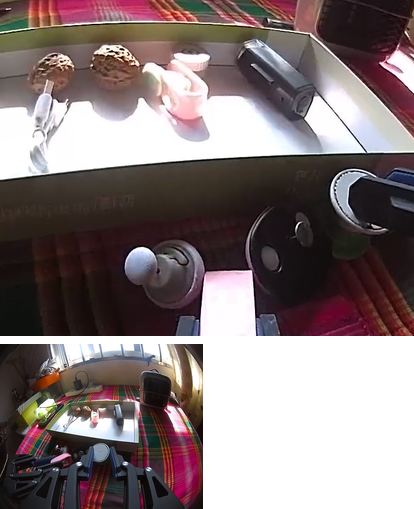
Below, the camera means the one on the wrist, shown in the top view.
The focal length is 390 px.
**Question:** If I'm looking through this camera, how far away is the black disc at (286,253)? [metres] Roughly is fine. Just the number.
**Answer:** 0.15

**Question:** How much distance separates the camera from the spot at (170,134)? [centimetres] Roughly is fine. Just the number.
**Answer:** 22

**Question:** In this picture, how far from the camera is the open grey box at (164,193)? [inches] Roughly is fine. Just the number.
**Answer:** 6

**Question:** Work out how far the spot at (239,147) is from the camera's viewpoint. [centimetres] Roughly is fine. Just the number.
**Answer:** 22

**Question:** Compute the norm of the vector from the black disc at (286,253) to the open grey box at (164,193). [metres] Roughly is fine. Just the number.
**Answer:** 0.05

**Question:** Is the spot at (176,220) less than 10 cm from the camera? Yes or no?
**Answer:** no

